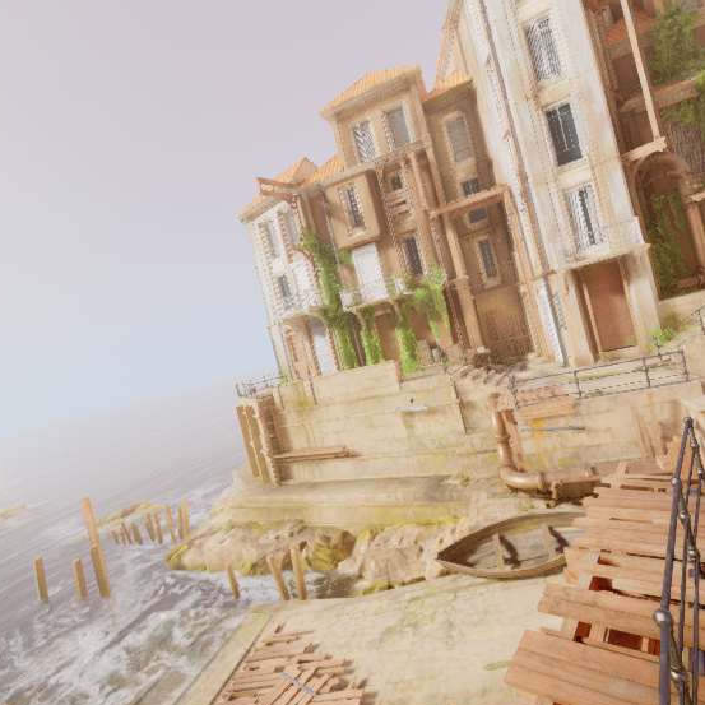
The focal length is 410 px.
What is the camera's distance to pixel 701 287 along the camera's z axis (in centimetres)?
1800

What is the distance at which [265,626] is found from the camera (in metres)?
15.7

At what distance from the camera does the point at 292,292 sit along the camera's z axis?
28.4 metres

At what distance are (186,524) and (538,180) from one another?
95.3 ft

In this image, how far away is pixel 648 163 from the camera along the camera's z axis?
17.9 metres

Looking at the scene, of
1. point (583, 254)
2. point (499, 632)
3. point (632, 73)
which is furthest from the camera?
point (632, 73)

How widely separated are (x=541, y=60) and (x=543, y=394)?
15051mm

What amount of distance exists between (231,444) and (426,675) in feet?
193

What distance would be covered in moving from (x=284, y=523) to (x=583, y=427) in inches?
597

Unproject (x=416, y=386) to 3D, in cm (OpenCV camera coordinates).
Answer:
(305, 162, 1950)

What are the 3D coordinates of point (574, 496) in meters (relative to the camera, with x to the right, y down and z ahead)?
(7.53, 4.88, 13.91)

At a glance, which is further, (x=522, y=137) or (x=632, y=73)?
(x=632, y=73)

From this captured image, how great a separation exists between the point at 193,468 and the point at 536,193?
51157 millimetres

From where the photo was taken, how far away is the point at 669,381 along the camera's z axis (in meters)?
13.1

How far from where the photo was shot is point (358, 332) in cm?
2624

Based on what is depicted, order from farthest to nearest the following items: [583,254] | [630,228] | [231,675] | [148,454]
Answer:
[148,454] > [583,254] > [630,228] > [231,675]

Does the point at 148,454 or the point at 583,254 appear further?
the point at 148,454

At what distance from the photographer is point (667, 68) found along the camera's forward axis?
19904 mm

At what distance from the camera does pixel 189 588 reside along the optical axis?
21.9 metres

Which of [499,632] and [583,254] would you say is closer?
[499,632]

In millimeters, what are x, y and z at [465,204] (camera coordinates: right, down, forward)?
(6295, -8226, 22448)

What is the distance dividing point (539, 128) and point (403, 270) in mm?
9827

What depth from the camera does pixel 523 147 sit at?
1853 cm
